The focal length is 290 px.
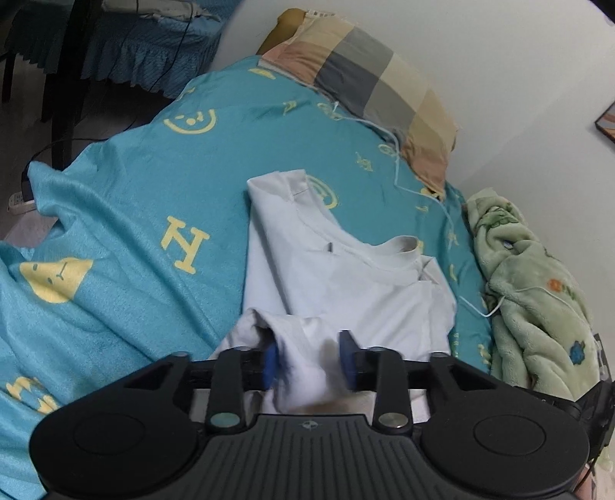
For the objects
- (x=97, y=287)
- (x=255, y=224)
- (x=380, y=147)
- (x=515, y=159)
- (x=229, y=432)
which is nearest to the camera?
(x=229, y=432)

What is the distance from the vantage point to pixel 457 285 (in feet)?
1.81

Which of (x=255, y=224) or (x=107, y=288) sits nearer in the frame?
(x=107, y=288)

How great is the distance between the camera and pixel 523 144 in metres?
1.00

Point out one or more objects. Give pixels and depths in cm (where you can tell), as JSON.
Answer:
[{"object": "white T-shirt", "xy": [338, 277]}, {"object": "teal bedsheet", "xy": [127, 185], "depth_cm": 22.9}]

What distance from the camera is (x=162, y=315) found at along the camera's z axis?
0.18 m

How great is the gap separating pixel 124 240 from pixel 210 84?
1.354ft

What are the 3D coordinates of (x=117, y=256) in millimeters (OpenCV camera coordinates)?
(-145, -8, 180)

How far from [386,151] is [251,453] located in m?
0.78

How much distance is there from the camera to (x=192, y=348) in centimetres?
17.9

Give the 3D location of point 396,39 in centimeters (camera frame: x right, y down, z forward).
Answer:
(32.9, -87.3, 80.8)

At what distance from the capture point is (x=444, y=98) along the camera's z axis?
97.1 centimetres

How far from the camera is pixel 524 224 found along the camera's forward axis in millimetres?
746

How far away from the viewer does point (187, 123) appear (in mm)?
323

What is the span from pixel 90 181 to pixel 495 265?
848mm

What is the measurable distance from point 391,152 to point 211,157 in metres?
0.58

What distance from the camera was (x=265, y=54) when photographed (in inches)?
25.44
